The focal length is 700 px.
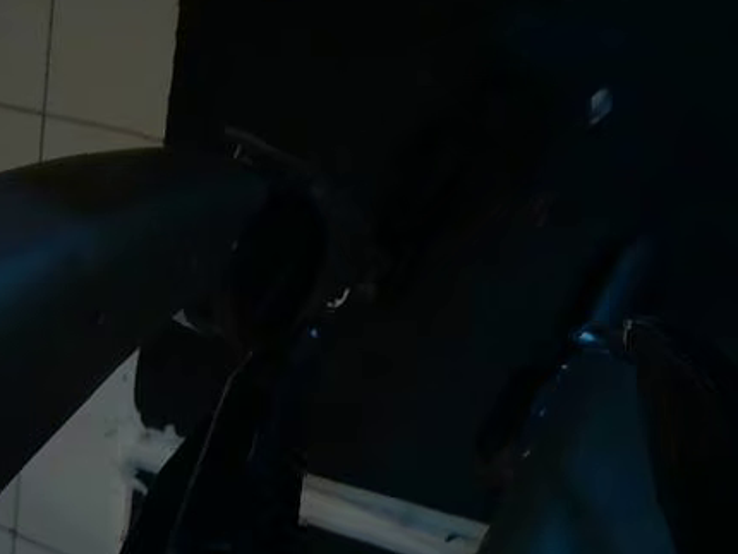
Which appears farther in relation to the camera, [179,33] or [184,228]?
[179,33]

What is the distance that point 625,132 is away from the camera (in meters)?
0.546

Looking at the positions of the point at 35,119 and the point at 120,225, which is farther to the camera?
the point at 35,119

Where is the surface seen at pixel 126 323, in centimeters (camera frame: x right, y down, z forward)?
(-8.8, 1.7, 26.2)

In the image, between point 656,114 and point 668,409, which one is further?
point 656,114

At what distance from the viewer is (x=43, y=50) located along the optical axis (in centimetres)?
82.0

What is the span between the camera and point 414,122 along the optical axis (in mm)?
614

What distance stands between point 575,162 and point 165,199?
0.384 meters

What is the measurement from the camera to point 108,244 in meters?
0.247

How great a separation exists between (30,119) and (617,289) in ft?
2.251

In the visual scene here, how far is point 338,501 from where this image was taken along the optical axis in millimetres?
696

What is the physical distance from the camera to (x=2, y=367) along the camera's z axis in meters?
0.207

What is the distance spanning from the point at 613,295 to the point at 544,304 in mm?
58

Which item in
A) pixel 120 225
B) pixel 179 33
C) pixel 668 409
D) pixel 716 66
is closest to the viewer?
pixel 668 409

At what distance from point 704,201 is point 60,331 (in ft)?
1.565

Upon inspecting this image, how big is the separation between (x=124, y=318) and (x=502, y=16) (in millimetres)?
443

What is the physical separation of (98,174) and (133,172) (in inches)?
0.60

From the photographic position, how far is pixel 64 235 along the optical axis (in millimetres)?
233

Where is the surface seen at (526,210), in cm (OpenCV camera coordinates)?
(13.4, -5.7, 58.5)

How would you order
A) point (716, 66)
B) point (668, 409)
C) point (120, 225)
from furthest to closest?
point (716, 66), point (120, 225), point (668, 409)

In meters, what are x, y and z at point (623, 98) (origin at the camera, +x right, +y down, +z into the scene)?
(0.207, -0.145, 0.545)

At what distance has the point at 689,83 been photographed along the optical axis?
0.528 metres

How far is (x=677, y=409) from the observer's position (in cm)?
8.9
